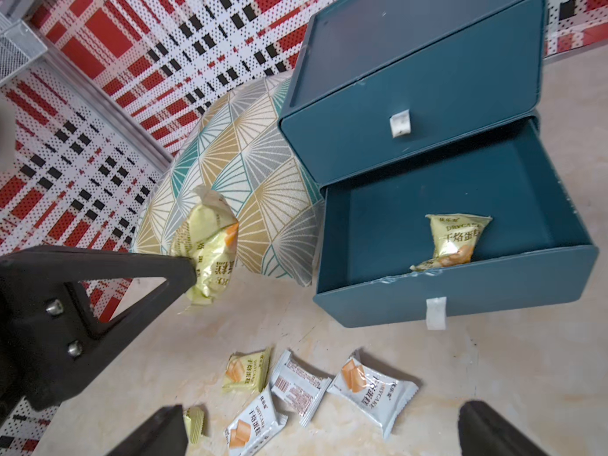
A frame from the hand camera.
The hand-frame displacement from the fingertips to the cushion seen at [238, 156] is 11.6 cm left, 2.3 cm up and 36.9 cm forward.
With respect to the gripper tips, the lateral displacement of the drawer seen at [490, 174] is 16.7 cm right.
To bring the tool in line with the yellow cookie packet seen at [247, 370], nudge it left.
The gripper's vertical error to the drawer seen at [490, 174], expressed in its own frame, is 2.8 cm up.
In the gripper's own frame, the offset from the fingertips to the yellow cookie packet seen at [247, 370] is 9.7 cm left, 21.0 cm down and 22.6 cm forward.
